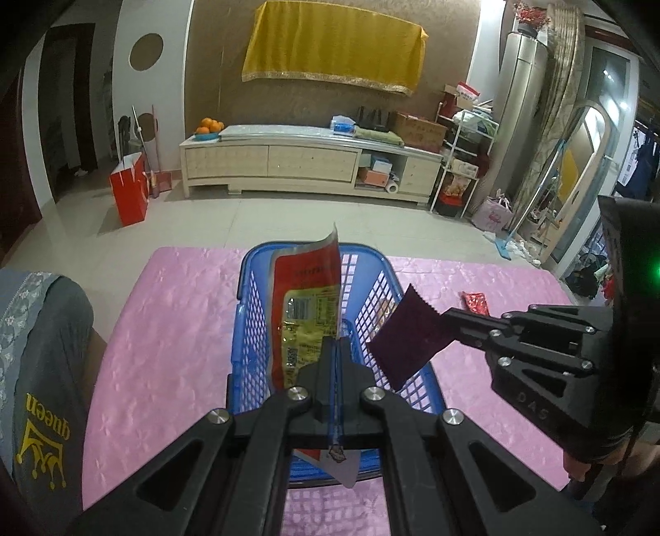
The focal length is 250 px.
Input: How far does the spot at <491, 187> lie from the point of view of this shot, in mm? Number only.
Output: 1575
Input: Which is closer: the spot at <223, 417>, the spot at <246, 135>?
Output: spot at <223, 417>
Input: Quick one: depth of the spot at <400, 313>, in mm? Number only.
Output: 194
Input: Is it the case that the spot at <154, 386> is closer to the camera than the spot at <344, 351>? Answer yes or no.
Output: No.
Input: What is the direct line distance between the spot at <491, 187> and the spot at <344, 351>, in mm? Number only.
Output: 2028
